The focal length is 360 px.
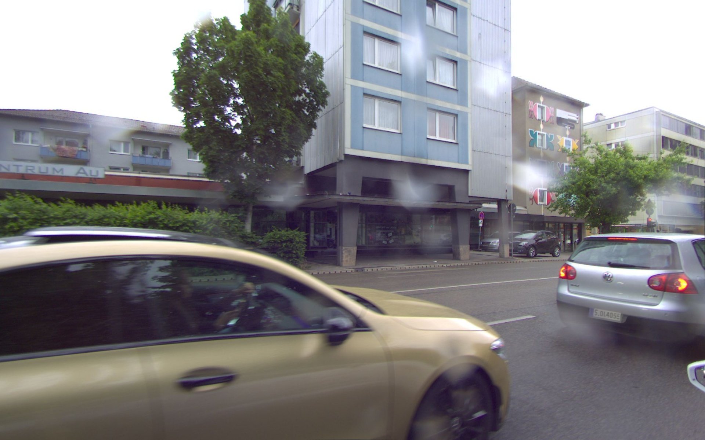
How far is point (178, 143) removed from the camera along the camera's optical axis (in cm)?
4238

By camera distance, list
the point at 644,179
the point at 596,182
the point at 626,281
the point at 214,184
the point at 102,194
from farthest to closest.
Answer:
the point at 596,182
the point at 644,179
the point at 214,184
the point at 102,194
the point at 626,281

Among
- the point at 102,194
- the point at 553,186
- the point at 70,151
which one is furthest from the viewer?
the point at 70,151

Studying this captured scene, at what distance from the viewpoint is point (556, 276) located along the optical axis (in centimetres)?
521

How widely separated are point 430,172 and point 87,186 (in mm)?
14424

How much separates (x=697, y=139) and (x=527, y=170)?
46257 millimetres

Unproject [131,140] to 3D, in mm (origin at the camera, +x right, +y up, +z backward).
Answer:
(-25080, 8828, -40559)

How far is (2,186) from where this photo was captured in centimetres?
1198

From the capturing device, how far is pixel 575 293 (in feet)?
16.1

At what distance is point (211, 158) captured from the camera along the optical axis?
13.1 meters

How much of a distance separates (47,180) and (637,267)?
1589 centimetres

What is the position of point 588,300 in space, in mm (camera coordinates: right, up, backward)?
(3034, -973, -4708)

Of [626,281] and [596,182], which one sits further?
[596,182]

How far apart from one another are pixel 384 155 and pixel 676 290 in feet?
43.1

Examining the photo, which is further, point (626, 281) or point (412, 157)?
point (412, 157)

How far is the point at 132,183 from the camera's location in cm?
1546

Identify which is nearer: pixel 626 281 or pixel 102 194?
pixel 626 281

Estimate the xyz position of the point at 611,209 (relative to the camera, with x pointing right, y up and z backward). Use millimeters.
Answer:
(20177, 1023, -28446)

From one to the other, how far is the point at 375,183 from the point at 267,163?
8270mm

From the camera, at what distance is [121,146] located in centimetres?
3972

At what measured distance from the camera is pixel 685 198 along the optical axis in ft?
184

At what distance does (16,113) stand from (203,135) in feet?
118

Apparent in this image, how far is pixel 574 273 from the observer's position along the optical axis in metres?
5.11
